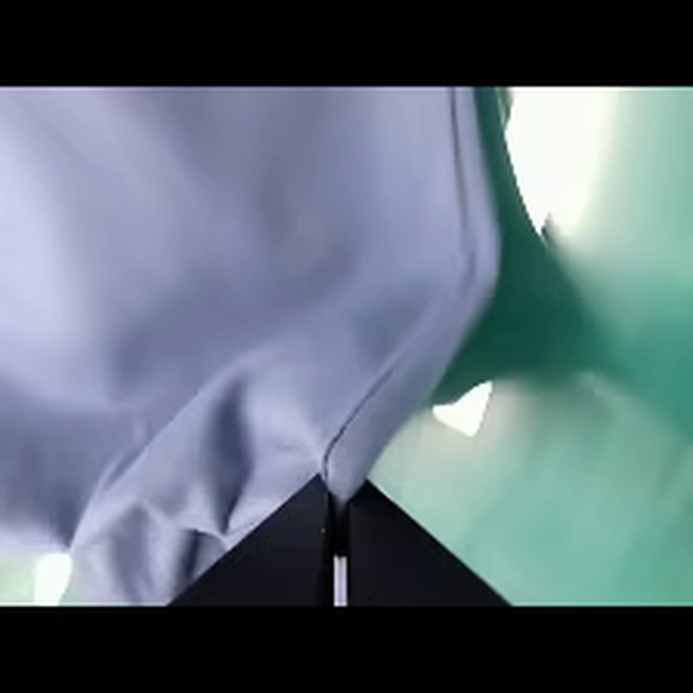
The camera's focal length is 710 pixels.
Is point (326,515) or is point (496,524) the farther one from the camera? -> point (496,524)
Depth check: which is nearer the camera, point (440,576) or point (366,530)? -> point (440,576)
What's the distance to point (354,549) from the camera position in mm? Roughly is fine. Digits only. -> 125
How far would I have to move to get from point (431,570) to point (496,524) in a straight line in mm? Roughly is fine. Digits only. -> 122
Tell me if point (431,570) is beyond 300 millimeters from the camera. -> no
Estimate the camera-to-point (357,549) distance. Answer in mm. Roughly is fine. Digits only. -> 125
